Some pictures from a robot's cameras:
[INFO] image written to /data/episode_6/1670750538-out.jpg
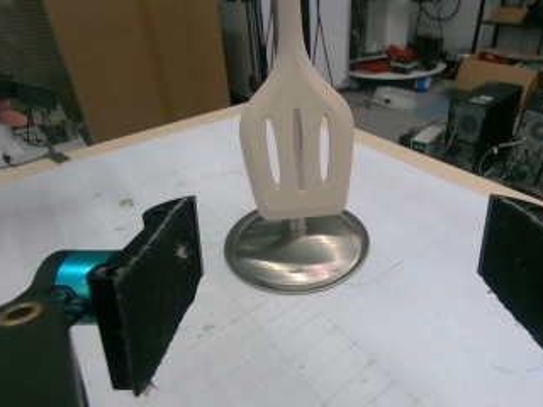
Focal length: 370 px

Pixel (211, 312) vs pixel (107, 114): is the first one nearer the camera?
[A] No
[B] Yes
B

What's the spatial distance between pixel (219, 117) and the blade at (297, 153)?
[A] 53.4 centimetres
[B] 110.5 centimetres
A

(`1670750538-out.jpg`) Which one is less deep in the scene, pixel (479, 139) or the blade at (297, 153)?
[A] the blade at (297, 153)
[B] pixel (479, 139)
A

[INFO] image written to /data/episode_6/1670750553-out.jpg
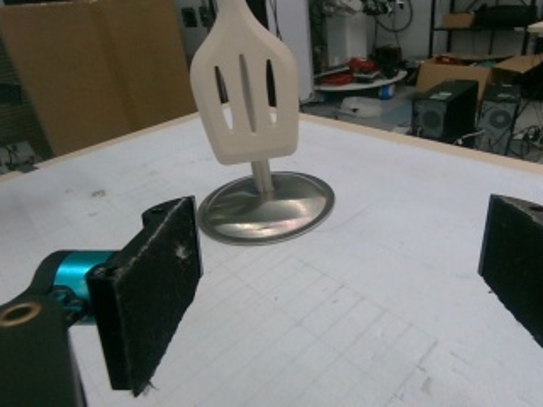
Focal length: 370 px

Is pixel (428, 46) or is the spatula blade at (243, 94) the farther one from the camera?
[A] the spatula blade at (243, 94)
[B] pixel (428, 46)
B

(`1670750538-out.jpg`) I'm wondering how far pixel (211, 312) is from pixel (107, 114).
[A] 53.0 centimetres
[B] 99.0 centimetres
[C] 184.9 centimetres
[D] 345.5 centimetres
C

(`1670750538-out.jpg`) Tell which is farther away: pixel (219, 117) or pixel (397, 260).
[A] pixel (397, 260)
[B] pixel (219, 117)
B

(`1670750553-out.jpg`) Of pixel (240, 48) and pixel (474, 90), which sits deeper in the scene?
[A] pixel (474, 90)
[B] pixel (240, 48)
A

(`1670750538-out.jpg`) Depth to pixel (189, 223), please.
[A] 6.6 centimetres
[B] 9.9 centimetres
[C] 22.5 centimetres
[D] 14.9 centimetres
B

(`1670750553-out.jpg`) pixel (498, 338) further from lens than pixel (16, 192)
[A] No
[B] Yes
A

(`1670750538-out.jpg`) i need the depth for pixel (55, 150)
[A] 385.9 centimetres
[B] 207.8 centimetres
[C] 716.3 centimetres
B

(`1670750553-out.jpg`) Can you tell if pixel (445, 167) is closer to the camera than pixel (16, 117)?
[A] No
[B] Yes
B

